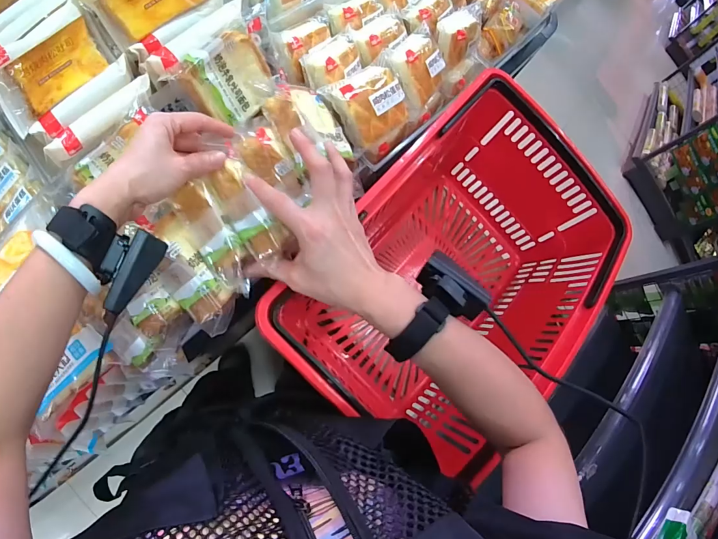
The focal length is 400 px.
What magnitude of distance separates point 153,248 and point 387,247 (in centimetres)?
43.6

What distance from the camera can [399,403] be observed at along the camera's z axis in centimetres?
63.1

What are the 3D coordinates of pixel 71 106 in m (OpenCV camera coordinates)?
(-0.274, -0.167, 0.298)

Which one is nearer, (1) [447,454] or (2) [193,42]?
(2) [193,42]

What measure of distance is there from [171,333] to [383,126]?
0.34 m

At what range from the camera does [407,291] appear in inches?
13.47

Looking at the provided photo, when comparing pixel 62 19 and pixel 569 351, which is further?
pixel 569 351

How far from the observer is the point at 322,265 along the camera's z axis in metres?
0.33

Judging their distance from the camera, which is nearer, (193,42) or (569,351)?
(193,42)

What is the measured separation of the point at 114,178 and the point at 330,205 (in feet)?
0.58

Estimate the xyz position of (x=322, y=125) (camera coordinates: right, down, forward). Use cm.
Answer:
(-3.3, -15.2, 40.5)

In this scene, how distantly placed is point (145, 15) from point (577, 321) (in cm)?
62.1

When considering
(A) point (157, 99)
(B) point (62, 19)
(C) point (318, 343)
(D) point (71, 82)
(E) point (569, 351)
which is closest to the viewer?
(B) point (62, 19)

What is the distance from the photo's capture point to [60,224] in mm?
222

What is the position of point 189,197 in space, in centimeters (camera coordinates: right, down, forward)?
(-15.1, -6.6, 33.4)

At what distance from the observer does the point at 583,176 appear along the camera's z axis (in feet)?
1.65

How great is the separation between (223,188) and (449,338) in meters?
0.24

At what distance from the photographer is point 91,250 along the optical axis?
237 mm

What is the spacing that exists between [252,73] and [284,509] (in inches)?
16.30

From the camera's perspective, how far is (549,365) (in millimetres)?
453

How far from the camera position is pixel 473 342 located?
1.049 ft

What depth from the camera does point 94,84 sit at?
309 millimetres

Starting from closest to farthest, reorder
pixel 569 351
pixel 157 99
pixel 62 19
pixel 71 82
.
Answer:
1. pixel 62 19
2. pixel 71 82
3. pixel 157 99
4. pixel 569 351
